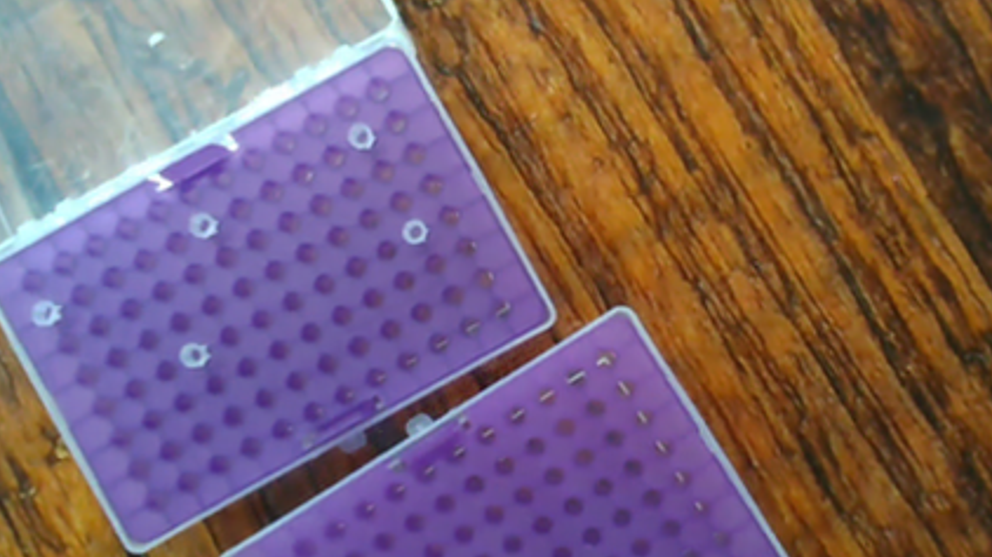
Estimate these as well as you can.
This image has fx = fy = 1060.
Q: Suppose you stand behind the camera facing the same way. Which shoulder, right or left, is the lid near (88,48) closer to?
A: Left.
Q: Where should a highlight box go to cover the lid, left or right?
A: Left.
